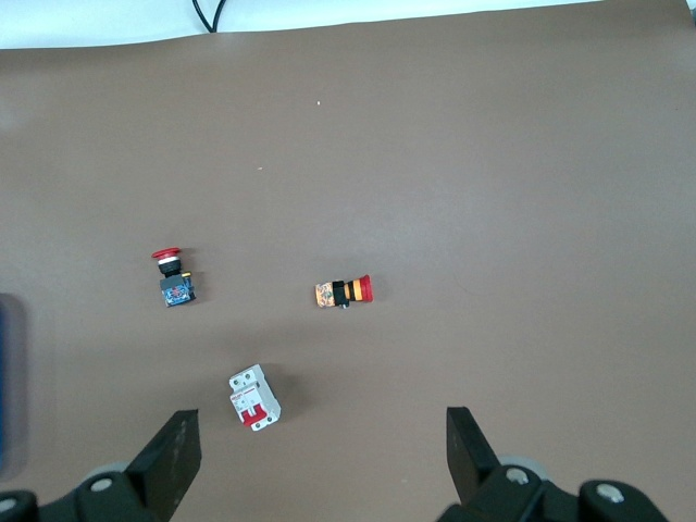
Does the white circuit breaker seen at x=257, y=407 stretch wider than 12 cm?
No
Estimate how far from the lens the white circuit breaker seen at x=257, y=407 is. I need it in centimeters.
53.5
